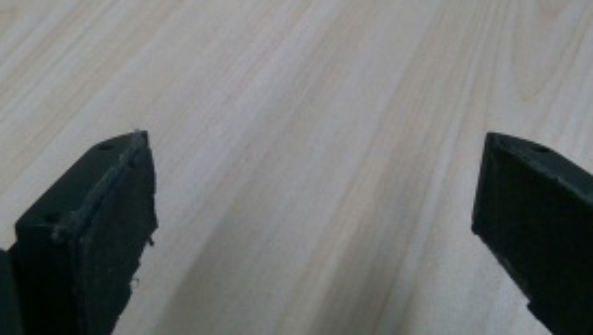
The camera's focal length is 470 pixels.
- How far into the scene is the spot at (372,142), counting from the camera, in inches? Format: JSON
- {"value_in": 5.7}
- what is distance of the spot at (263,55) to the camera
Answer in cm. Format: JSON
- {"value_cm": 15.6}
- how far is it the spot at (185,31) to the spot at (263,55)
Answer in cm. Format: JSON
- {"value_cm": 2.9}
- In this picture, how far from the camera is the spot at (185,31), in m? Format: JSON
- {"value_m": 0.158}
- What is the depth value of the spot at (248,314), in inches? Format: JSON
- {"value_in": 4.7}
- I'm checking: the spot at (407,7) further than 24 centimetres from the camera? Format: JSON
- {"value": false}
